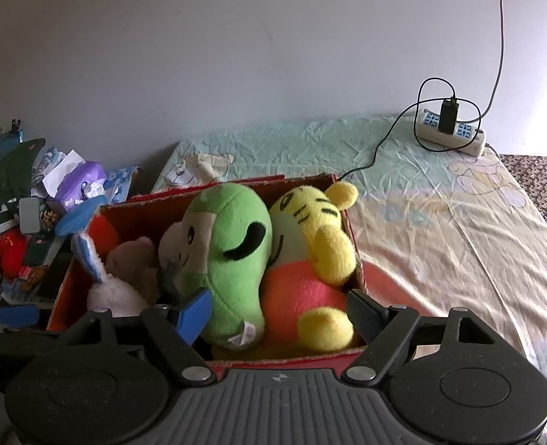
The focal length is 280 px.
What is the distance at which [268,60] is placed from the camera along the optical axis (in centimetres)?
54.6

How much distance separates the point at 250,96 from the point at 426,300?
0.56m

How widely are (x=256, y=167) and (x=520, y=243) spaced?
1.635 feet

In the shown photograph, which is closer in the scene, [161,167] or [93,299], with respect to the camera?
[93,299]

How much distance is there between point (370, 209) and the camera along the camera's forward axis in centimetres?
41.6

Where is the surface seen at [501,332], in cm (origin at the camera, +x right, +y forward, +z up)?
(27.7, 23.6, -13.5)

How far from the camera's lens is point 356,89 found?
589 mm

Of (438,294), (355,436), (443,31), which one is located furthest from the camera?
(443,31)

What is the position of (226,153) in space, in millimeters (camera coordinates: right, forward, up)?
(-104, 594, 151)

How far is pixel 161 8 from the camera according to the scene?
43.9 cm

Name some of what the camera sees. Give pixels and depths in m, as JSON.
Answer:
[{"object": "bed", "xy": [449, 220], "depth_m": 0.375}, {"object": "red cardboard box", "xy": [73, 280], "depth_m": 0.238}, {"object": "green smiling plush", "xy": [227, 257], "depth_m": 0.185}]

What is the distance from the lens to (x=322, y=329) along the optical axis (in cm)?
15.9

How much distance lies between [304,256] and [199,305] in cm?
11.6

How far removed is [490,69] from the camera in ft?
1.61

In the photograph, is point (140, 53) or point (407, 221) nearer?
point (407, 221)

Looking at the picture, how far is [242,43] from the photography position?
0.52 meters

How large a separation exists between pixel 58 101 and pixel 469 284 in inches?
39.41

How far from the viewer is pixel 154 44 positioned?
1.645ft
